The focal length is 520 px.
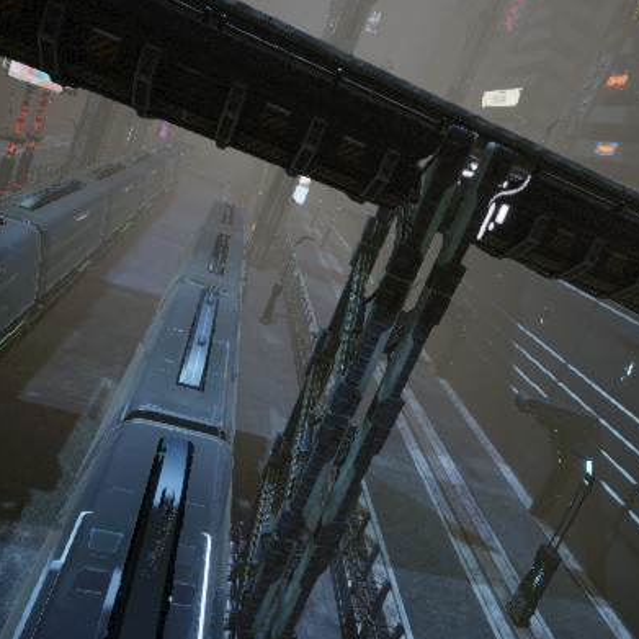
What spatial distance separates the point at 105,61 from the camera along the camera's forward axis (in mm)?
7761

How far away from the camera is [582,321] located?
2359cm

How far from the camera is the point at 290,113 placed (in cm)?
810

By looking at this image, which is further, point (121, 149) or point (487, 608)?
point (121, 149)

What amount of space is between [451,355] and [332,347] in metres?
21.8

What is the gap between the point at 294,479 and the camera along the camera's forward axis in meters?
12.1

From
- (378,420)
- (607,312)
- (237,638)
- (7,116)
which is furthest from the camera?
(7,116)

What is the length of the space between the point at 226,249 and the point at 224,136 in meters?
13.8

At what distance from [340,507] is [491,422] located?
1899 centimetres

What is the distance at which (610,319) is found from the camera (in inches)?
856

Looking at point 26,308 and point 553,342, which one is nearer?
point 26,308

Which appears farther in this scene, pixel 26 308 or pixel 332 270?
pixel 332 270

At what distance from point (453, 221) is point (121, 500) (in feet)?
24.9

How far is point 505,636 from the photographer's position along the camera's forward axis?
52.6ft

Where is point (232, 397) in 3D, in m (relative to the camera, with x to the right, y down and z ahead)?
(-3.39, 2.97, 22.24)

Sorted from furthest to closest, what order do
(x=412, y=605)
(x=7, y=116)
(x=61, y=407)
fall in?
(x=7, y=116) > (x=61, y=407) > (x=412, y=605)

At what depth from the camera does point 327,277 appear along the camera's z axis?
154 feet

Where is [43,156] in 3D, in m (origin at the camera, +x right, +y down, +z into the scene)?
(-24.67, -15.06, 47.63)

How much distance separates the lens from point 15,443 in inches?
686

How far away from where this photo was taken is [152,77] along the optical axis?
7.58 m

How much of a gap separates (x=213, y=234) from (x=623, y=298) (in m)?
19.4

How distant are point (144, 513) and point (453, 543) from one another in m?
14.0

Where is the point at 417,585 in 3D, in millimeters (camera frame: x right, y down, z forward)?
(3001, 7692, 16547)
